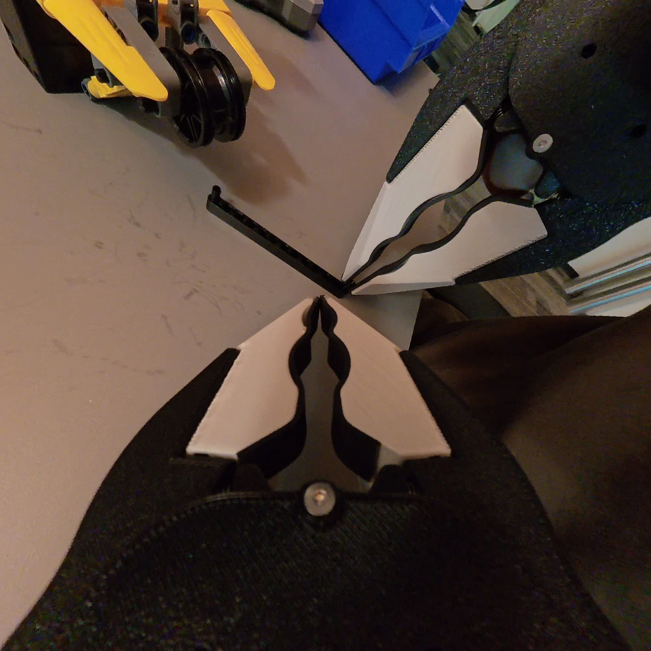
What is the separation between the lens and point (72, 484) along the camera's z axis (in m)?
0.10

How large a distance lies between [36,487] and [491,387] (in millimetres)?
250

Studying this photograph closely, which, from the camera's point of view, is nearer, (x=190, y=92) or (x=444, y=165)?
(x=190, y=92)

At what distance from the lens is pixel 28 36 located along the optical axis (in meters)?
0.12

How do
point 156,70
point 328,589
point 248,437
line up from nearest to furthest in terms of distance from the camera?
point 328,589
point 248,437
point 156,70

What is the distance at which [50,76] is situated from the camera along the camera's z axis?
136 millimetres

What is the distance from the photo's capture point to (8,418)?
97 mm

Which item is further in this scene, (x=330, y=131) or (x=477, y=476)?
(x=330, y=131)

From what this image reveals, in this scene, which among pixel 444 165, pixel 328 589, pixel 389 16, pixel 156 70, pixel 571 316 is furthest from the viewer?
pixel 389 16

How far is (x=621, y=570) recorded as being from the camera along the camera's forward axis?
0.374 ft

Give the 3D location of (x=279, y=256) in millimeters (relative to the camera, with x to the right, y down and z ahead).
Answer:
(-30, -45, 179)

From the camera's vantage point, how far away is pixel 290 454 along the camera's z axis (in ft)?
0.24

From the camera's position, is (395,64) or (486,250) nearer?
(486,250)

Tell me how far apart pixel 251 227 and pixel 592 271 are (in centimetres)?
342.6

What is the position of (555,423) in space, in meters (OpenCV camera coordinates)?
(0.134, 0.057, 0.162)

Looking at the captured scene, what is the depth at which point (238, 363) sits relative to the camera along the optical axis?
0.293ft

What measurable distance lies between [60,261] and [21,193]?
35 millimetres

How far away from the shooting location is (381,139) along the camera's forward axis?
30.0 cm

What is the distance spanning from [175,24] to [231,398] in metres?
0.14

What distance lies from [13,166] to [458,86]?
0.20 m

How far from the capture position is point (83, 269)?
0.12 metres

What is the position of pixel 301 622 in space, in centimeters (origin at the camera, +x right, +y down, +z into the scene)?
(-0.3, 4.2, 3.9)

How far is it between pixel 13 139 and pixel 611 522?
1.060 feet
